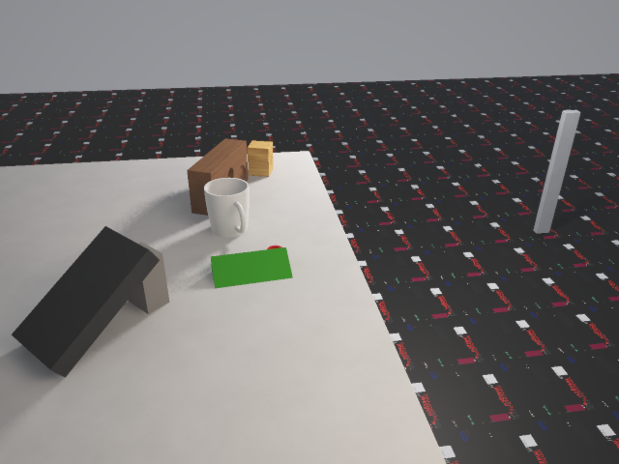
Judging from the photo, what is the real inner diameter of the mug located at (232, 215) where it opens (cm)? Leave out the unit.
8.6
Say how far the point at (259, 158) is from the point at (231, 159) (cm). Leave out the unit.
13.6
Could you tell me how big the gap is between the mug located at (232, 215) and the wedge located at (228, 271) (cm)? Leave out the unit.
7.7
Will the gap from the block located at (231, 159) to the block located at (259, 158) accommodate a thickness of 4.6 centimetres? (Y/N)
N
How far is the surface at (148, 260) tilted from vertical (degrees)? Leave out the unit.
1
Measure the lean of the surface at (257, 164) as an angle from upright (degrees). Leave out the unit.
0
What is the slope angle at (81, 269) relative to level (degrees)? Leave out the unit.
31
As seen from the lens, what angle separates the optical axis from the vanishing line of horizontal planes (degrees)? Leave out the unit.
30
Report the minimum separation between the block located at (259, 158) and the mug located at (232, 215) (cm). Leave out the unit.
24.1
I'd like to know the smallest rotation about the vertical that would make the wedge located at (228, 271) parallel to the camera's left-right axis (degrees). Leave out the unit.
14
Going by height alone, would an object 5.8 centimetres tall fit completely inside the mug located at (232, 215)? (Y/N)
Y
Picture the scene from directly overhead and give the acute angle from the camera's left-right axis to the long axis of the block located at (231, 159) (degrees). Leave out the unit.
74
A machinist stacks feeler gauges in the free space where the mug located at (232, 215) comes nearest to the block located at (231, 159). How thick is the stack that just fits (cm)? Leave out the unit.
2.5
